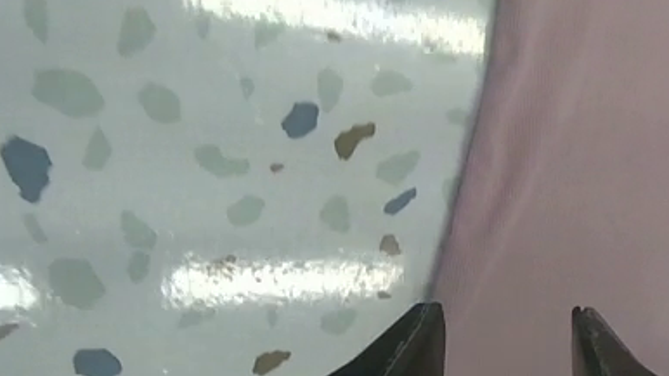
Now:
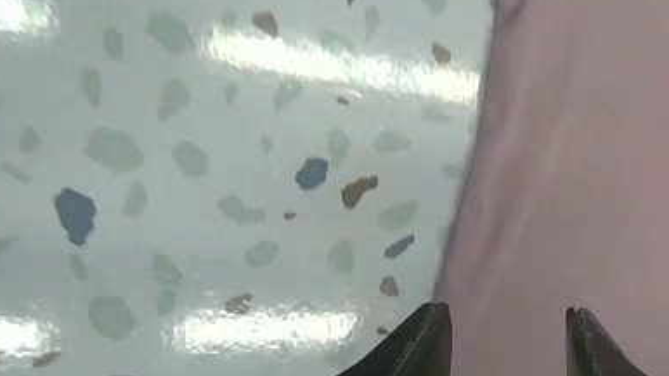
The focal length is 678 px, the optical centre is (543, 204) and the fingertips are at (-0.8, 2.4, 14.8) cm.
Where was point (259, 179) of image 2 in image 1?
[240, 126]
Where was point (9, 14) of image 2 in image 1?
out of view
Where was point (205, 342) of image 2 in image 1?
[185, 309]
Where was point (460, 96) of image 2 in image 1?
[466, 32]
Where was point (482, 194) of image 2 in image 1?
[492, 143]
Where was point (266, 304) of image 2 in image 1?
[252, 266]
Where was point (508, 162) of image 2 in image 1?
[520, 108]
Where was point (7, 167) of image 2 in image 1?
out of view
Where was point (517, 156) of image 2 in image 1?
[529, 102]
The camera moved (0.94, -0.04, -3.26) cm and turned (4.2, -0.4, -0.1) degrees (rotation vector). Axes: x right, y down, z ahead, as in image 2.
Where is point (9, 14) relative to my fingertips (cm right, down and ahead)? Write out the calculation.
In image 1: out of view, so can't triangulate
Estimated depth ≈ 23.5 cm
Right of the camera ≈ -18.8 cm
Down from the camera ≈ -6.7 cm
From the fingertips = (right, down, depth) - fingertips = (-18.8, -6.7, 23.5) - (-0.8, 2.4, 14.8) = (-18.0, -9.1, 8.7) cm
Between the fingers? no
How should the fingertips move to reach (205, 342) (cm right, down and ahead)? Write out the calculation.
In image 1: (185, 309)
Lens distortion: small
With the camera's turn undone = (185, 309) rotated by (-4.2, 0.4, 0.1) degrees = (186, 359)
Shift in x = 186 - 205 = -19 px
Pixels from centre = 186 - 543 = -357 px
Depth = (focal length * move right - pixels from centre * move ahead) / shift = (678 * 0.94 - (-357) * (-3.26)) / (-19) = (637.32 - 1163.82) / (-19) = -526.5 / (-19) = 27.7 cm
Right of the camera ≈ -14.0 cm
Down from the camera ≈ 5.6 cm
From the fingertips = (right, down, depth) - fingertips = (-14.0, 5.6, 27.7) - (-0.8, 2.4, 14.8) = (-13.2, 3.2, 12.9) cm
Between the fingers? no
